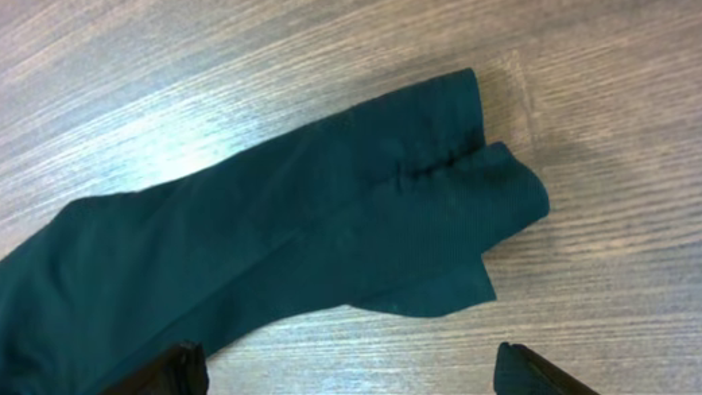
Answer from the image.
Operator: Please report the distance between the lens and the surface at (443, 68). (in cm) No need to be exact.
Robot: 21 centimetres, roughly.
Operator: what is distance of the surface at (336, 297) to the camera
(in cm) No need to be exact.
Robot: 24 centimetres, roughly.
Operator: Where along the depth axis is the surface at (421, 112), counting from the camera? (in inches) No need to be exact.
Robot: The surface at (421, 112) sits about 8 inches away.
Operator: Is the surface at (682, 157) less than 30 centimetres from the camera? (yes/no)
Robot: yes
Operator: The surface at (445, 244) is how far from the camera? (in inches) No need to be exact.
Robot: Maybe 8 inches.
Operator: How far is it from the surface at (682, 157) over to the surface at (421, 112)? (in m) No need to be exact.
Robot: Close to 0.11 metres.
